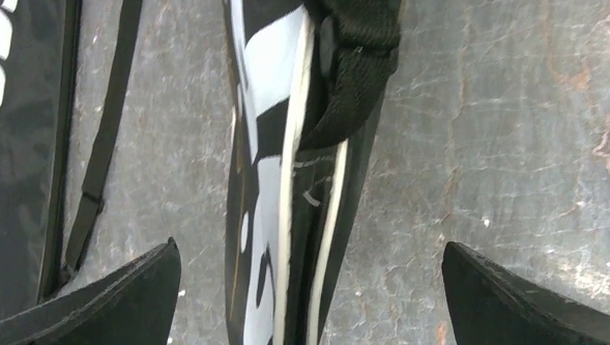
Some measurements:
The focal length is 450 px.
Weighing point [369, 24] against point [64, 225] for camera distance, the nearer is point [369, 24].
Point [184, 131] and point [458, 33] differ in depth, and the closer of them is point [458, 33].
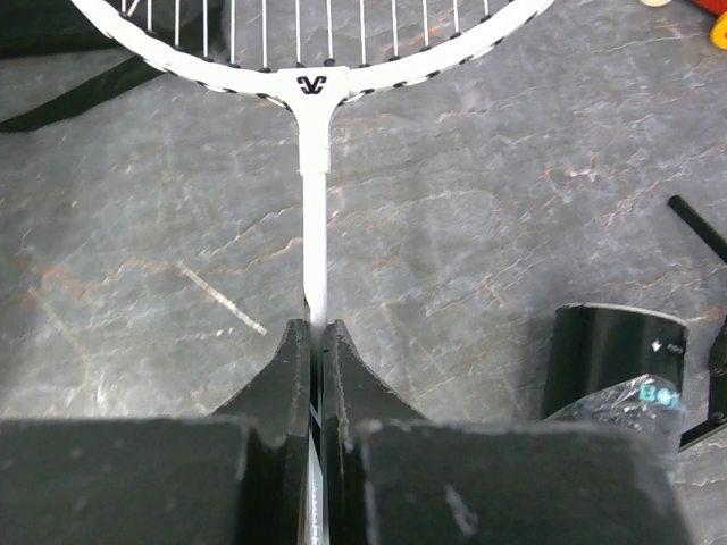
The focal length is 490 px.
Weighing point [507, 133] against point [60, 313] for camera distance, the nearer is point [60, 313].
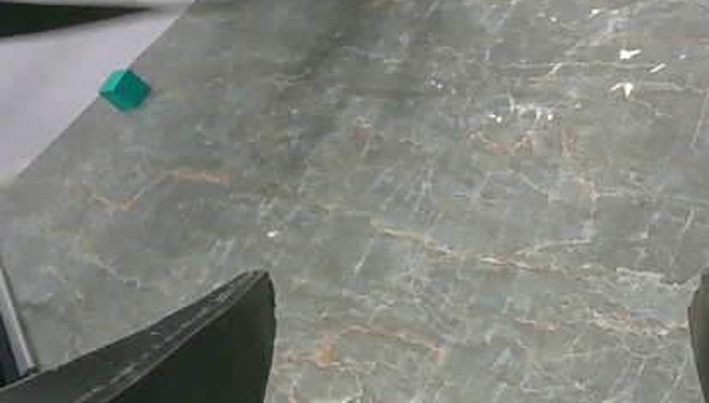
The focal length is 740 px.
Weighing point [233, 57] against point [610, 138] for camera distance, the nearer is point [610, 138].
